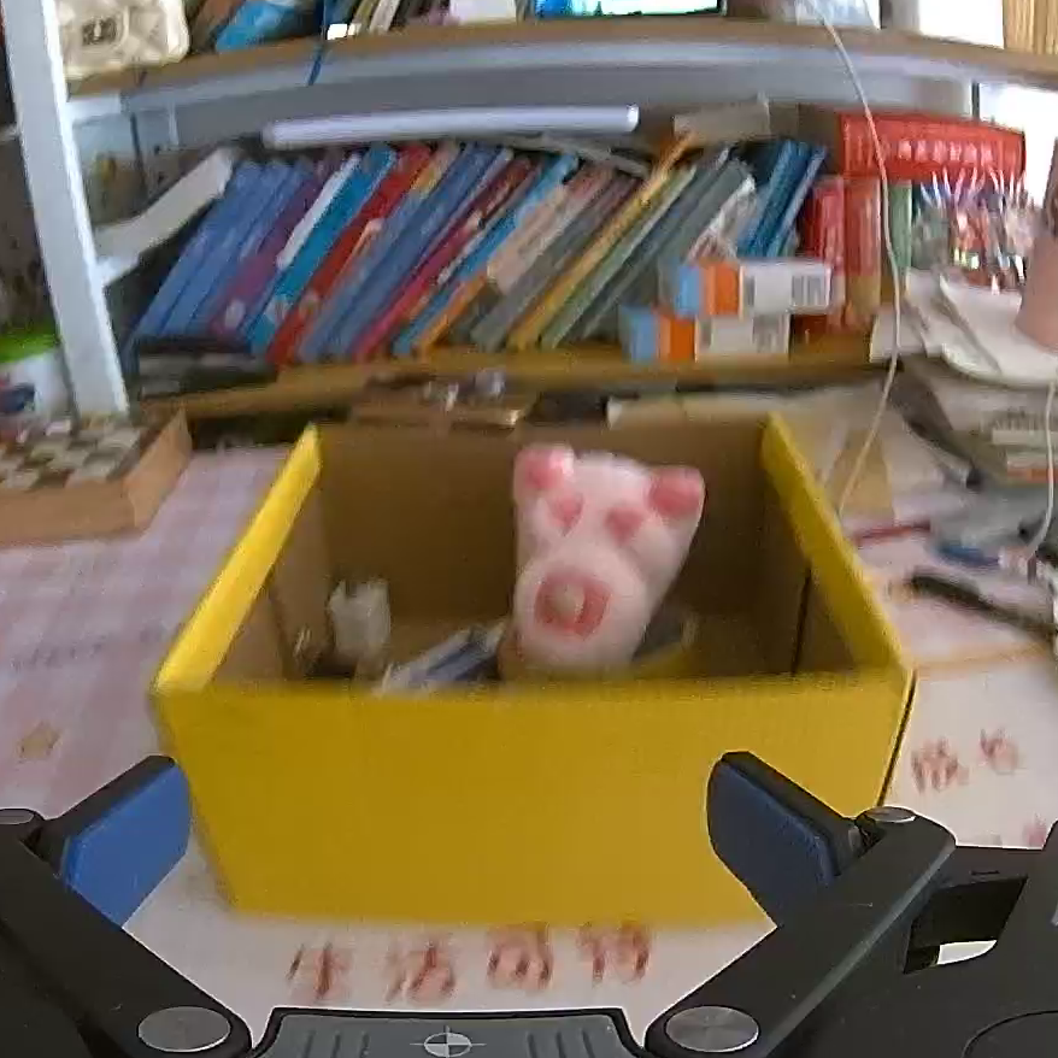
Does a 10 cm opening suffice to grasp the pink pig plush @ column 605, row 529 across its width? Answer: yes
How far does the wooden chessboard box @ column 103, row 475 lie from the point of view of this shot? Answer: about 60.2 cm
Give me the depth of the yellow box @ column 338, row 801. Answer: about 27.4 cm
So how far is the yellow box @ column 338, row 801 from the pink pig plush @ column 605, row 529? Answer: about 16.0 cm
